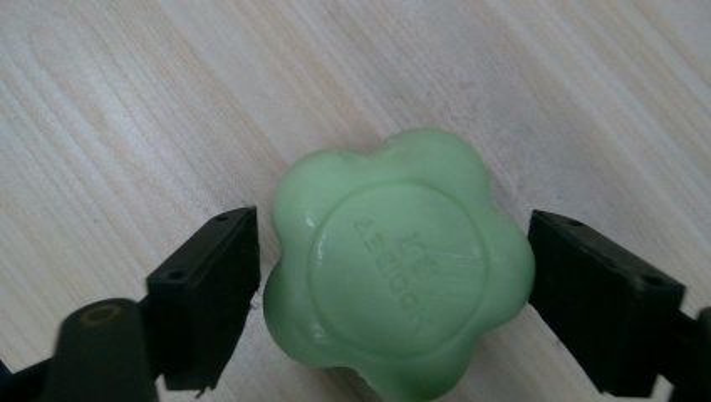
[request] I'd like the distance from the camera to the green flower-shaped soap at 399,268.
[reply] Approx. 79 millimeters.
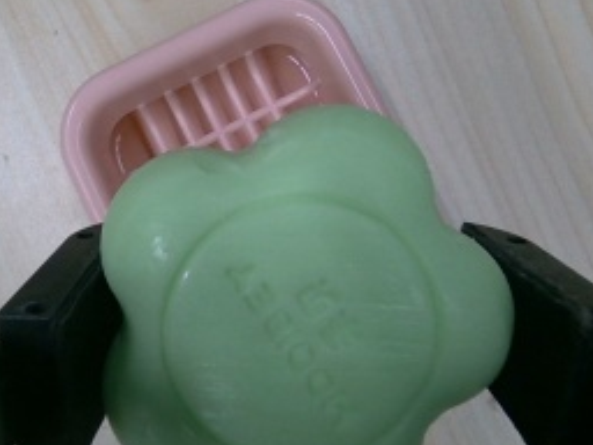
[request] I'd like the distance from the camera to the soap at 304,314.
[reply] Approx. 68 millimeters.
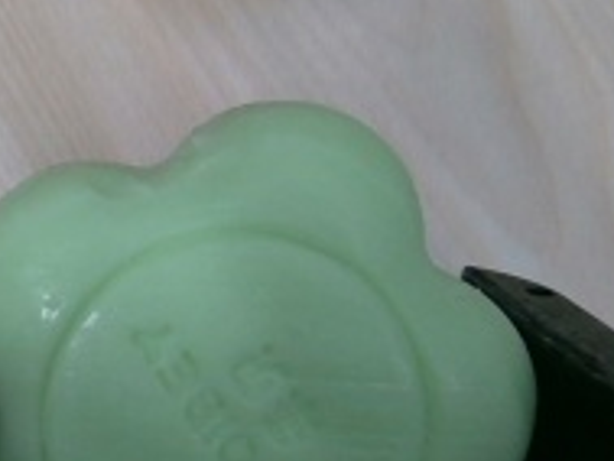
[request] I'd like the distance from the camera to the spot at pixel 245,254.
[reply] Approx. 67 millimeters.
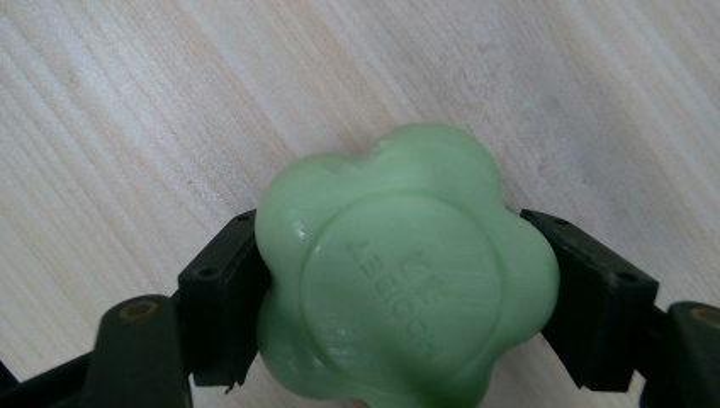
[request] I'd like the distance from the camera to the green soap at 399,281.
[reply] Approx. 66 millimeters.
